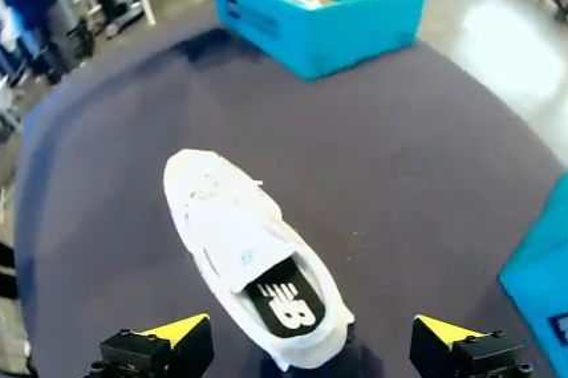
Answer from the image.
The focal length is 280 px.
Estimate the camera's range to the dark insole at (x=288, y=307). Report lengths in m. 0.252 m
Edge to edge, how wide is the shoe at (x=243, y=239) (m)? 0.087 m
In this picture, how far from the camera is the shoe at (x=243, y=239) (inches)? 8.8 in
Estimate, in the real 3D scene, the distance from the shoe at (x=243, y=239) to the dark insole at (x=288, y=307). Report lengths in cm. 7.9 cm
